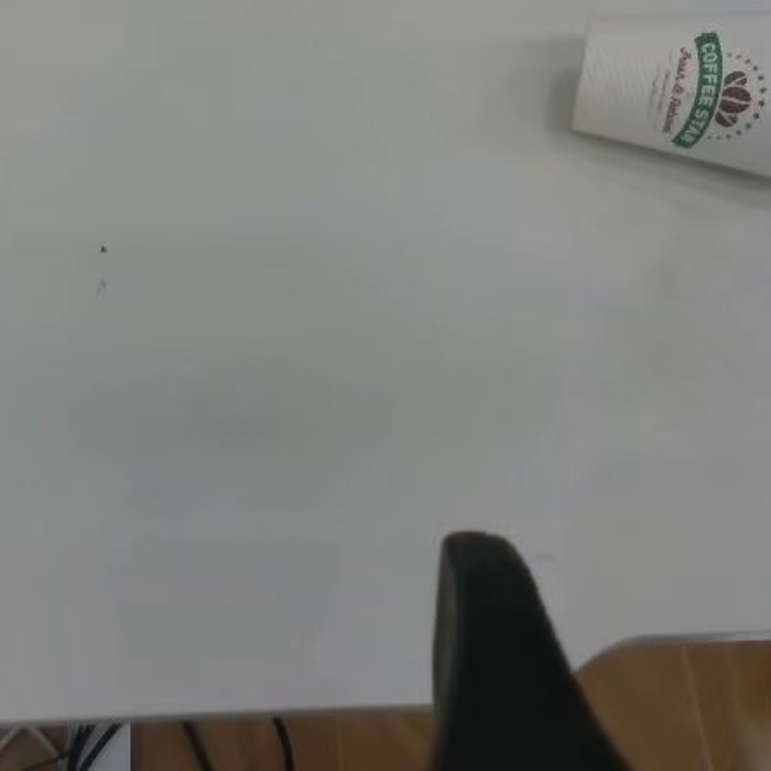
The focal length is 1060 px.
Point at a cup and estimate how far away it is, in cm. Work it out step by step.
Pixel: (686, 94)
Endpoints: (681, 21), (681, 155)
Size in pixels = 155 − 21 = 134 px
Physical size ≈ 6.5 cm
Depth = focal length × physical size / size in pixels = 1060 × 6.5 / 134 = 51.4 cm
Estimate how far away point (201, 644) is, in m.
0.46
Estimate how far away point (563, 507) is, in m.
0.48
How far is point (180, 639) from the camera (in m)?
0.46
